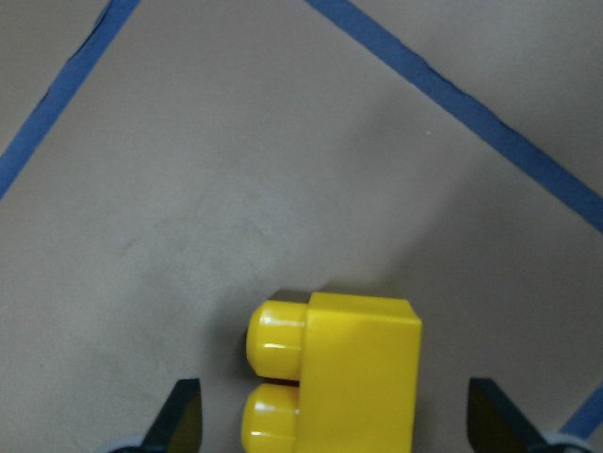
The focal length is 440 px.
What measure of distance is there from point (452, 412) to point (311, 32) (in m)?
0.16

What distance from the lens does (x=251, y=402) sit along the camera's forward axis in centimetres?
15.8

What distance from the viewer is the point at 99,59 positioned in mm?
172

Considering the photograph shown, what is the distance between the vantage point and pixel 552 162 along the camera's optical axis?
16.2 centimetres

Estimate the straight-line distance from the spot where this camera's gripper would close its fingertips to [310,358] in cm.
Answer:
2.4

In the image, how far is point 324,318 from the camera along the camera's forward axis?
143 mm

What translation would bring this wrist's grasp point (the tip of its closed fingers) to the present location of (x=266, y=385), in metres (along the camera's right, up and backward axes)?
(-0.027, -0.001, -0.003)

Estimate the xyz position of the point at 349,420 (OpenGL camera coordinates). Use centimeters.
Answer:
(1.5, -6.3, -14.4)

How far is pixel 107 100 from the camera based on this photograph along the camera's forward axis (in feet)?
0.57

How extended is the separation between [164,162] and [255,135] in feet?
0.12

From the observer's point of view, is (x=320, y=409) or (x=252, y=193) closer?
(x=320, y=409)

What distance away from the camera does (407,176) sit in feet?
0.55

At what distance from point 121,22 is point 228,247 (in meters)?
0.10

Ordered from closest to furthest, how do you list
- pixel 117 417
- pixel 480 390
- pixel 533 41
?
pixel 480 390
pixel 533 41
pixel 117 417

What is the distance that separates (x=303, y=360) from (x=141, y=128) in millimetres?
108

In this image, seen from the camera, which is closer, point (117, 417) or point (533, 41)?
point (533, 41)

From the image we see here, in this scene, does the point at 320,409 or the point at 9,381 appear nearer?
the point at 320,409

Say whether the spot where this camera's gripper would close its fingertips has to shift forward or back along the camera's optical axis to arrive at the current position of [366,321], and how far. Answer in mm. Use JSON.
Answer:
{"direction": "back", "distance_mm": 18}

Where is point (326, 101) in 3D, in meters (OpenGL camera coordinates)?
(0.009, 0.048, -0.167)

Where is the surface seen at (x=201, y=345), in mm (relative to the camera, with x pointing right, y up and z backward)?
(-42, -47, -177)

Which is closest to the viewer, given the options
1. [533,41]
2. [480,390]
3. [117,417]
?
[480,390]

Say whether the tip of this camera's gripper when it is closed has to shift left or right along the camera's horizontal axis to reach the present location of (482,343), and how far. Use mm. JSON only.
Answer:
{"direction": "right", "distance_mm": 57}

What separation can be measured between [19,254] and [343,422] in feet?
0.47

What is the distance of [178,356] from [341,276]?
0.242 feet

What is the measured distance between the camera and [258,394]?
159 mm

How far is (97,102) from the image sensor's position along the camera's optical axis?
0.567 feet

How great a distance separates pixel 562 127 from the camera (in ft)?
0.53
